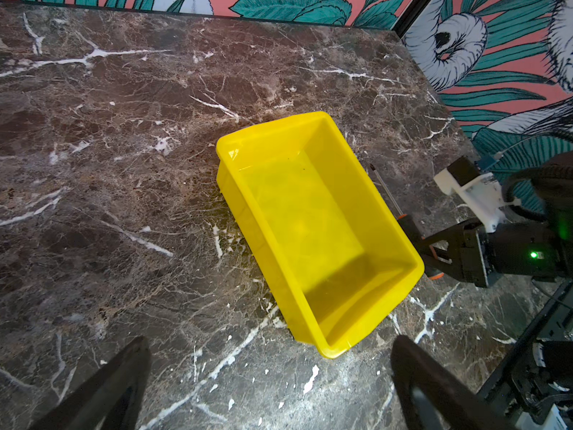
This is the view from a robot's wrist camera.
gap fingertips the yellow bin seen at x=337, y=258 (cm) = 26.8
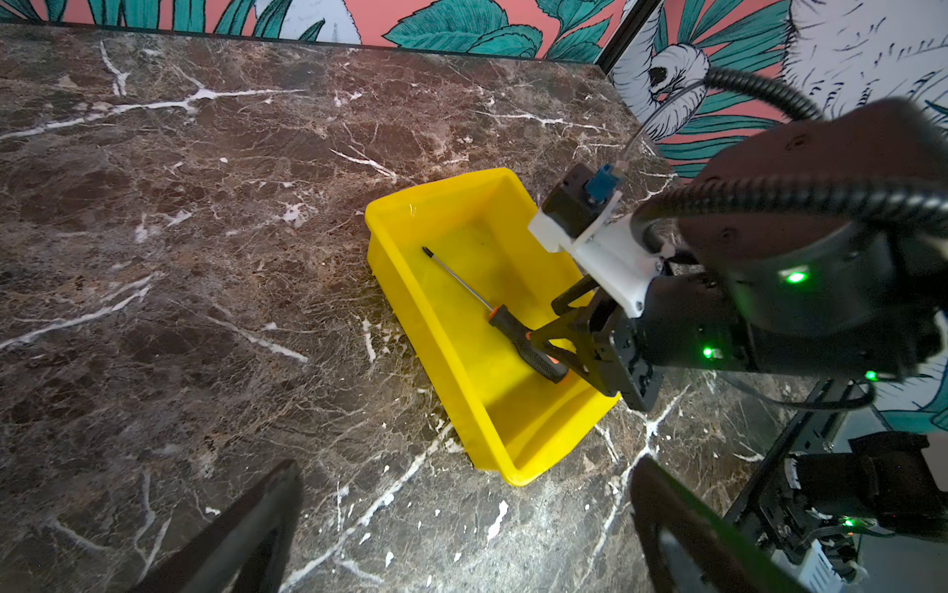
gap fingertips the yellow bin seen at x=521, y=421 (cm) = 24.6
